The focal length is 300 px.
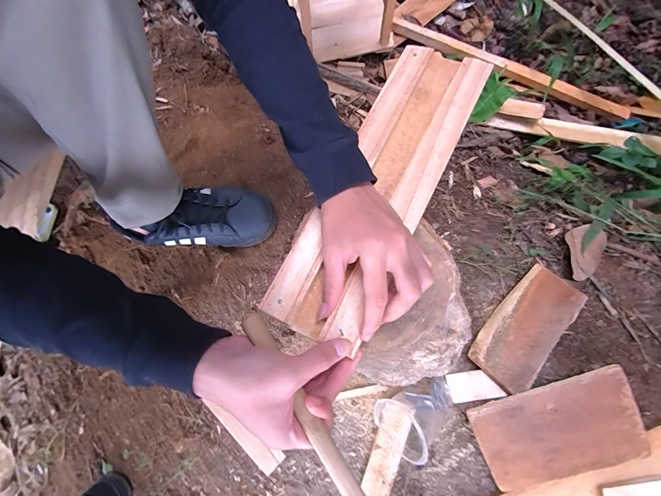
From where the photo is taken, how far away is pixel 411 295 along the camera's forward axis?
25.4 centimetres

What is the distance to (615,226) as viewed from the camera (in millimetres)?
497

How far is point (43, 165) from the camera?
0.480 m

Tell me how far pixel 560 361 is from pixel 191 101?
787 mm

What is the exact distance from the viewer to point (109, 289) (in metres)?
0.271

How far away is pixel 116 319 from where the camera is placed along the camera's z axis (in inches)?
9.76

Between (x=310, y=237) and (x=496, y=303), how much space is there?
31.1 centimetres

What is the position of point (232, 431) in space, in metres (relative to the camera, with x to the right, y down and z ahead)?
(-0.145, 0.271, 0.448)

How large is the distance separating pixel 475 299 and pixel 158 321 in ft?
1.364

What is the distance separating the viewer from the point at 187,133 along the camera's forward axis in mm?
587

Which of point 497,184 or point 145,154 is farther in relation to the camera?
point 497,184

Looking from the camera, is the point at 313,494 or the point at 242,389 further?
the point at 313,494

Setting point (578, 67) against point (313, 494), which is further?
point (578, 67)

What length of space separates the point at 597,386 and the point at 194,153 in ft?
2.345

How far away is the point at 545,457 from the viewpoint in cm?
37.0

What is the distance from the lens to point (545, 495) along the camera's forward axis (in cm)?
36.9

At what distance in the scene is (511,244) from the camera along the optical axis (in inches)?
19.71

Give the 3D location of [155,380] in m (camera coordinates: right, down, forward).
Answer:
(-0.136, 0.103, 0.236)

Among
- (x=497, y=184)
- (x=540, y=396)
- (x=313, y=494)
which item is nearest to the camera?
(x=540, y=396)

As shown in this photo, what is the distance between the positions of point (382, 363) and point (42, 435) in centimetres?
72.0

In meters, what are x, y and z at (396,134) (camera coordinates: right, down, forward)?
(0.081, -0.141, 0.373)

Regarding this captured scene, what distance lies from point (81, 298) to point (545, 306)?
0.548 m

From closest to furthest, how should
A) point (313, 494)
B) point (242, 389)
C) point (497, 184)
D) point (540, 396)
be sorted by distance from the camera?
point (242, 389) → point (540, 396) → point (313, 494) → point (497, 184)
